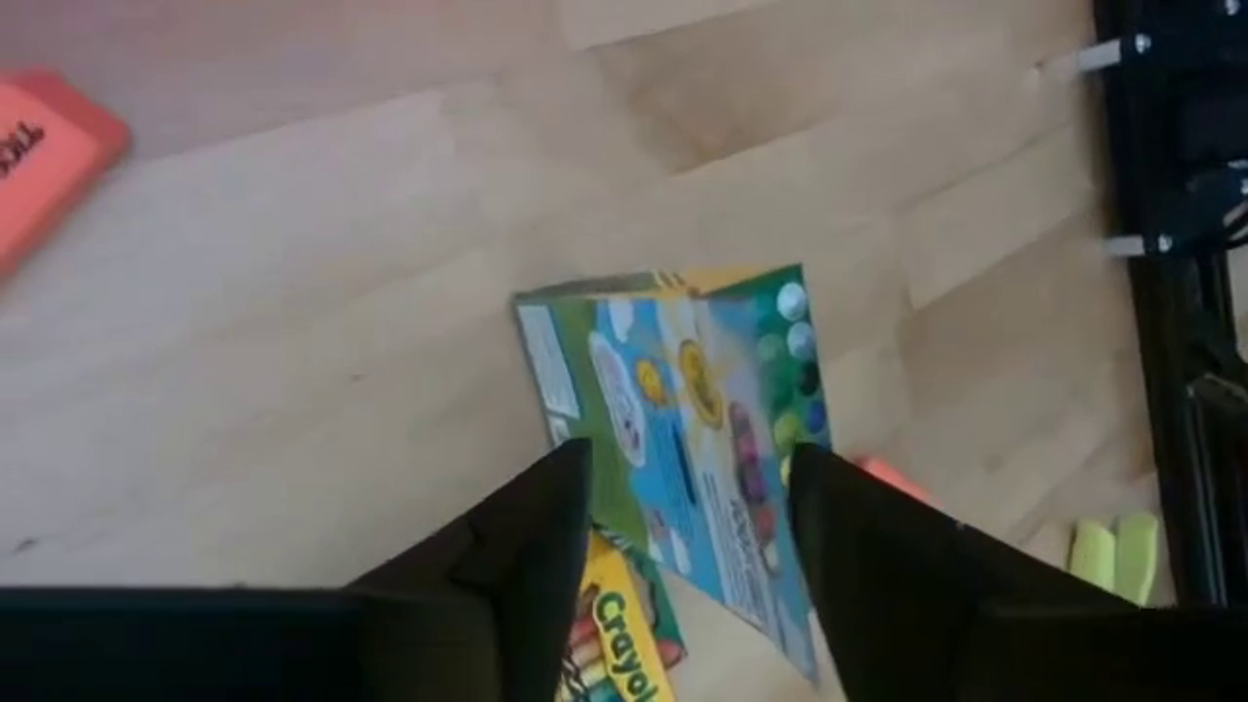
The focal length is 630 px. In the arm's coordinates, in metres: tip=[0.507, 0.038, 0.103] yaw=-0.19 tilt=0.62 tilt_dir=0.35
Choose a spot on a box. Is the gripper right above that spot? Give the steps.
Box: pixel (673, 353)
Going straight down, the gripper lands at: (489, 406)
Gap right in the picture ≈ 0.006 m
Gap up in the picture ≈ 0.020 m
Picture right, in the arm's axes = (cos(yaw), sin(yaw)) = (cos(-0.19), sin(-0.19)) = (0.982, -0.189)
Picture up, in the arm's axes = (-sin(yaw), cos(yaw)) = (0.189, 0.982)
Move = gap right × picture right + gap up × picture up = 0.006 × (0.982, -0.189) + 0.020 × (0.189, 0.982) = (0.010, 0.019) m
Target = tip + move = (0.507, 0.038) + (0.010, 0.019) = (0.517, 0.057) m
Length of the move = √(0.010² + 0.019²) = 0.021 m
Lined up (within 0.02 m)? 0.021 ≥ 0.02, so no
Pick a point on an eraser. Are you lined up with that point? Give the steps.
Eraser: pixel (63, 137)
Going straight down, the gripper lands at: (489, 406)
Gap right in the picture ≈ -0.100 m
Gap up in the picture ≈ 0.067 m
Picture right, in the arm's axes = (cos(yaw), sin(yaw)) = (cos(-0.19), sin(-0.19)) = (0.982, -0.189)
Picture up, in the arm's axes = (-sin(yaw), cos(yaw)) = (0.189, 0.982)
Move = gap right × picture right + gap up × picture up = -0.100 × (0.982, -0.189) + 0.067 × (0.189, 0.982) = (-0.086, 0.085) m
Target = tip + move = (0.507, 0.038) + (-0.086, 0.085) = (0.421, 0.123) m
Length of the move = √((-0.086)² + 0.085²) = 0.121 m
Lined up (within 0.02 m)? 0.121 ≥ 0.02, so no
